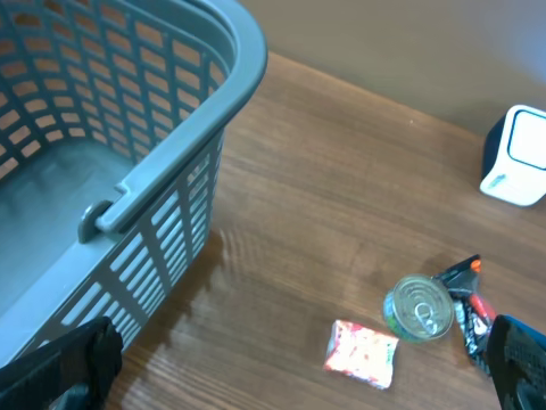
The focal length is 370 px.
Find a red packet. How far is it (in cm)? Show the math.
Location: (361, 352)
Endpoints: (329, 343), (392, 364)
Size in the image = sqrt((392 - 329)^2 + (364 - 343)^2) = 66 px
Actual size: about 6.9 cm
Distance = focal length * actual size / size in the image = 370 * 6.9 / 66 = 38.7 cm
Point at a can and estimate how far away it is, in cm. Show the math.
Location: (419, 302)
Endpoints: (383, 308), (453, 308)
Size in the image = 453 - 383 = 70 px
Actual size: about 8.1 cm
Distance = focal length * actual size / size in the image = 370 * 8.1 / 70 = 42.8 cm
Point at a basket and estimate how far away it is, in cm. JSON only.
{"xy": [94, 89], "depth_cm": 37.2}
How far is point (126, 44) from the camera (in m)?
0.32
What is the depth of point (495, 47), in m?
0.52
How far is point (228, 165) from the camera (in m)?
0.52
